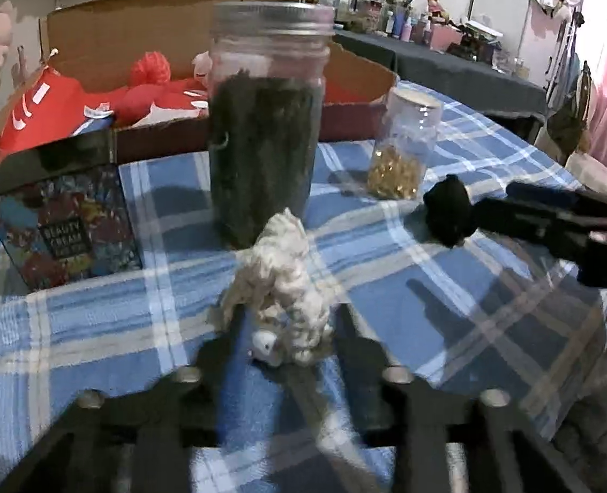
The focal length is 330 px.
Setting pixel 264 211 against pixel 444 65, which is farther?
pixel 444 65

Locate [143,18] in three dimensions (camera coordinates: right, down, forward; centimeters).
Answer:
(-21.4, -30.6, 32.5)

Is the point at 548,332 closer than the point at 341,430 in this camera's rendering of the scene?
No

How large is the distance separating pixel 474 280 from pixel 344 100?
255 mm

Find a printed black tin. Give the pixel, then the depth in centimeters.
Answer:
(61, 214), 11.6 centimeters

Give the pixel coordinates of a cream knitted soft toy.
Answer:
[282, 281]

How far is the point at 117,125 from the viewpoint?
0.901ft

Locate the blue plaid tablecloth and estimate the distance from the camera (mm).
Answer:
(21, 330), 112 mm

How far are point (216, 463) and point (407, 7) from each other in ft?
5.502

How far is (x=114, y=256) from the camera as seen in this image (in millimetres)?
146

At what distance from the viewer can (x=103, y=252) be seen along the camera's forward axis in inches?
5.54

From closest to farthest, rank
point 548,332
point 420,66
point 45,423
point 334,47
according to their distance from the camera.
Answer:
point 45,423
point 548,332
point 334,47
point 420,66

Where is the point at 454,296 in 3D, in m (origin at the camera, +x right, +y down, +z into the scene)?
(0.087, 0.030, 0.174)

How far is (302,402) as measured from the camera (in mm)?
121

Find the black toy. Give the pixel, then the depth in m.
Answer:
(448,210), 0.197 m

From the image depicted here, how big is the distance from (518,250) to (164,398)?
0.248m

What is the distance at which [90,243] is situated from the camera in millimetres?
133

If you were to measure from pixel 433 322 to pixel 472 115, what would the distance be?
0.425 meters

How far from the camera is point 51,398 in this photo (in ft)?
0.319

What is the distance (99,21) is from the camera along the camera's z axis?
0.295 meters

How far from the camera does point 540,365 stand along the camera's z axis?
0.137 metres
